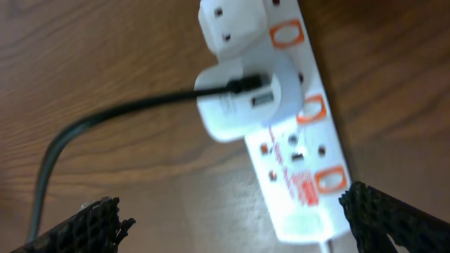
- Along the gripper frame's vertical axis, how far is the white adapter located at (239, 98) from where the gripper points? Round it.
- 3 centimeters up.
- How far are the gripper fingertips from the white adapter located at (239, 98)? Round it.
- 7 centimeters.
